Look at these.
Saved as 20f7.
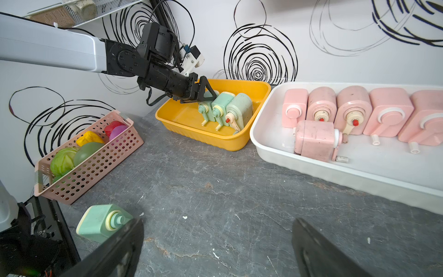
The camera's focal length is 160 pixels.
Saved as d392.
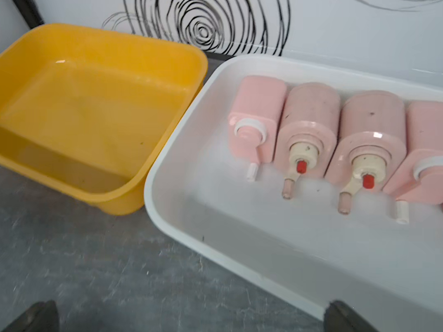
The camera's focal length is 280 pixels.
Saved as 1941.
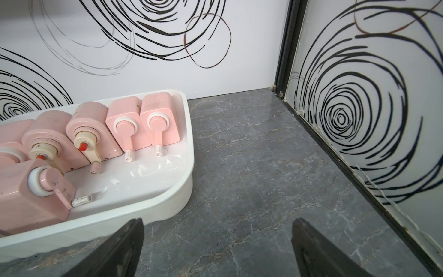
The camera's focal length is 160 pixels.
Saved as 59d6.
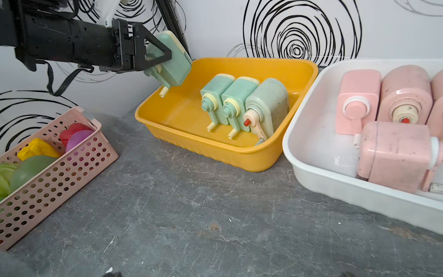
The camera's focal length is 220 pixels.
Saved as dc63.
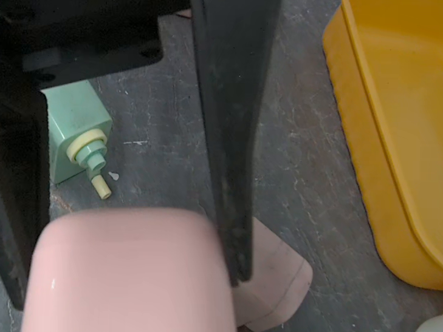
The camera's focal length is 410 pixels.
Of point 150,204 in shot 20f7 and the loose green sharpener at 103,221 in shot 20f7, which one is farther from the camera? point 150,204 in shot 20f7
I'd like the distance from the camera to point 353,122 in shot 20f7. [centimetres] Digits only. 31.0
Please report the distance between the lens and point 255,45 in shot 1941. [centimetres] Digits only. 42.3
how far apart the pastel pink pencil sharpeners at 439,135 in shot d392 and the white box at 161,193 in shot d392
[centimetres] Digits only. 25.5
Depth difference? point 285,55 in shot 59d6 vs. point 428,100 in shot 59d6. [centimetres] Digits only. 36.0
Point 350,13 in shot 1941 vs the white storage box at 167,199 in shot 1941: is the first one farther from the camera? Yes.
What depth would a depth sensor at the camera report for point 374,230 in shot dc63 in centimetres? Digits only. 46.1
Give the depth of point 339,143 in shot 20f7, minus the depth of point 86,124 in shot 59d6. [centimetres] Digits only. -31.5
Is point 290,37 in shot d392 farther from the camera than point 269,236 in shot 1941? Yes.
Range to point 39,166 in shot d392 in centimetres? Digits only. 37.3
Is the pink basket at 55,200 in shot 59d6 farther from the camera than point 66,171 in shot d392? Yes.
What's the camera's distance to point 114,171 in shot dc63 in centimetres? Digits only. 39.1
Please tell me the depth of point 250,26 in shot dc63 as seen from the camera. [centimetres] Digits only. 9.5
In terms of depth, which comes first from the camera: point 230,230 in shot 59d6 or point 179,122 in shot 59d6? point 230,230 in shot 59d6
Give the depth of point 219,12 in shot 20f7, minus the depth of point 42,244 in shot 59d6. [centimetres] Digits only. 17.4
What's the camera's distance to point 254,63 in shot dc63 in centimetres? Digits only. 9.7
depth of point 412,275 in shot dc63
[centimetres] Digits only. 43.1
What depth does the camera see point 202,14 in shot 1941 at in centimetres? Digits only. 36.9
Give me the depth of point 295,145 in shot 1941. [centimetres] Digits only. 29.0
